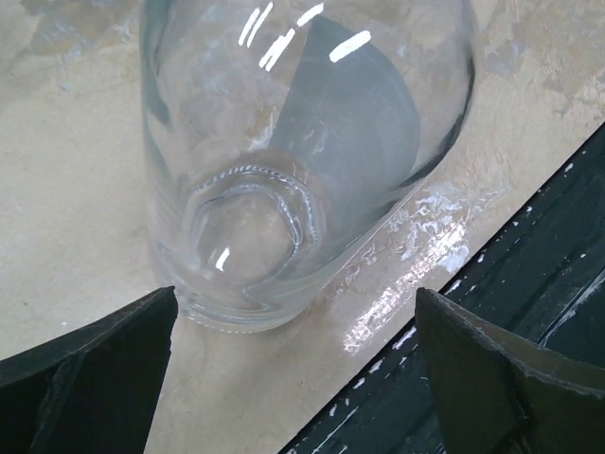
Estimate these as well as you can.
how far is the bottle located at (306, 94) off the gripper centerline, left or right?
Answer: Right 2 millimetres.
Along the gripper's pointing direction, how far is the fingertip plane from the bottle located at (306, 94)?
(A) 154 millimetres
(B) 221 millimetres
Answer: A
